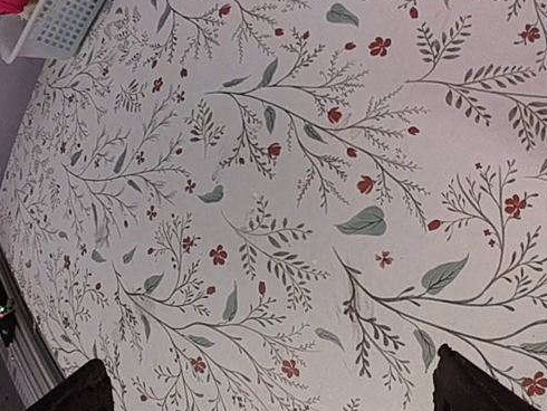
depth check: the surface at (505,393) vs the surface at (543,271), which is farther
The surface at (543,271)
How far is the surface at (522,107) from me, looking through this camera, in cm?
Roughly 19.2 cm
Can you tell me whether the surface at (140,244) or the surface at (525,76) is closer to the camera?
The surface at (525,76)
How do the surface at (98,214) and the surface at (530,276) compare, which is closer to the camera?
The surface at (530,276)
Please compute the straight-line distance between the surface at (525,76) and the surface at (505,393). Use cm.
Roughly 20.3 cm
Distance between the surface at (530,276) and the surface at (98,214) please
Use cm.
Roughly 41.0 cm
